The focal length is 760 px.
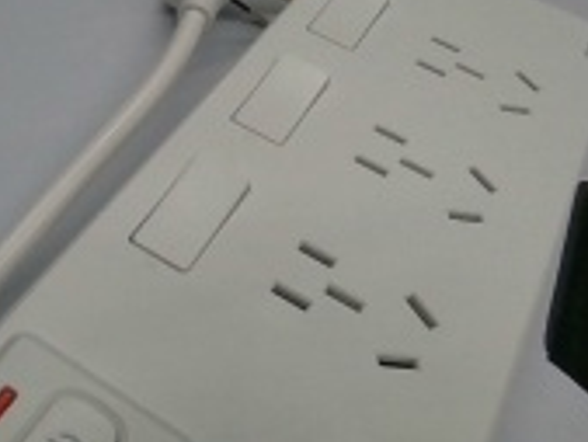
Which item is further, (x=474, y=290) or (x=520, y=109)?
(x=520, y=109)

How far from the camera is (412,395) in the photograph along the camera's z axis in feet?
0.496

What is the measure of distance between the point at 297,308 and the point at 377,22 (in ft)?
0.329

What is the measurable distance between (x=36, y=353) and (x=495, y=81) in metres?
0.145

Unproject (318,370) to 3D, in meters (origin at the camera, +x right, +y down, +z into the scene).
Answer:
(0.004, 0.028, 0.148)

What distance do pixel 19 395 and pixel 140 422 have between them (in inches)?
0.85

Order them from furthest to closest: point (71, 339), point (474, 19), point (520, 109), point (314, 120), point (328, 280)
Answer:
point (474, 19), point (520, 109), point (314, 120), point (328, 280), point (71, 339)

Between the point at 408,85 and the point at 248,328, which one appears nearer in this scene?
the point at 248,328

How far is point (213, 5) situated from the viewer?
21.4 centimetres

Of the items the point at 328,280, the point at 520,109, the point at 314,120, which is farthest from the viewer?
the point at 520,109

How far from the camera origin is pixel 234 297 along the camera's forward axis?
0.152m

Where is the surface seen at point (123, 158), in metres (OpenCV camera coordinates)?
(-0.046, -0.017, 0.198)

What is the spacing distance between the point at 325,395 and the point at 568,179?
91mm

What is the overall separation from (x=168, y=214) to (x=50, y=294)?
0.032 meters

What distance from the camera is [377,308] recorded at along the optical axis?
161 millimetres

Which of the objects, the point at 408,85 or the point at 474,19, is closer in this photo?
the point at 408,85

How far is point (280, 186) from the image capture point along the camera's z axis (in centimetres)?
17.3

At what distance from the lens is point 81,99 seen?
0.680 feet

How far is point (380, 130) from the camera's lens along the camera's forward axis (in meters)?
0.193

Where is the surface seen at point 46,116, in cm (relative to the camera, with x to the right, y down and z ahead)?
(-6.8, -2.9, 20.0)

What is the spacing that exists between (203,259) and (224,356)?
0.071 ft

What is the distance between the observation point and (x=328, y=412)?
5.65 inches

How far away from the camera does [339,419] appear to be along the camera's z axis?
0.144 meters
